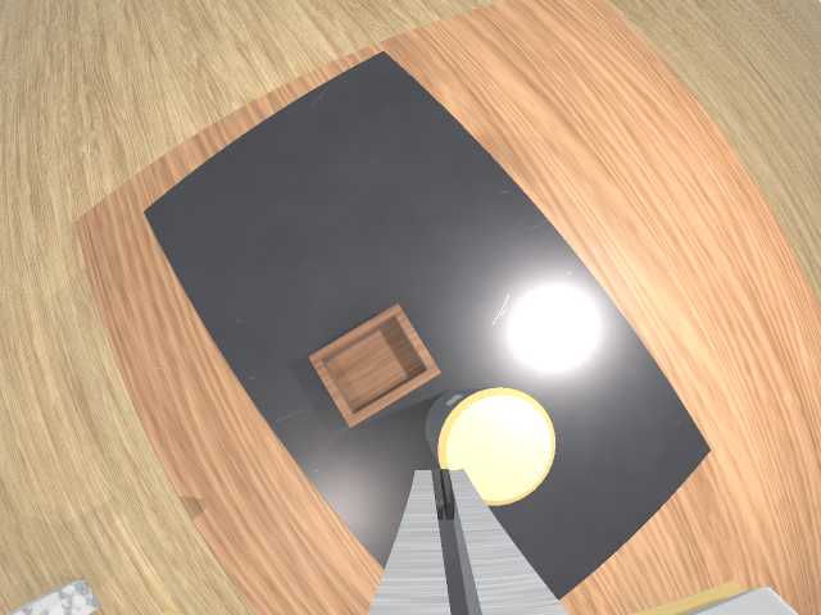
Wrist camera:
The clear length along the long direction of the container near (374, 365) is 6.5 cm.
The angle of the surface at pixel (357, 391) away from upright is 90 degrees.
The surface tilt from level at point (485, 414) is 0 degrees.
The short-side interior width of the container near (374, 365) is 4.7 cm.
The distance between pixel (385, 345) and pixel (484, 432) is 14.0 cm.
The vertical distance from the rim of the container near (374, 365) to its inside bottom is 2.4 cm.
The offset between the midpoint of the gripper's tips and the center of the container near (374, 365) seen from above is 5.3 cm.
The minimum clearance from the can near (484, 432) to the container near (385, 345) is 1.6 cm.
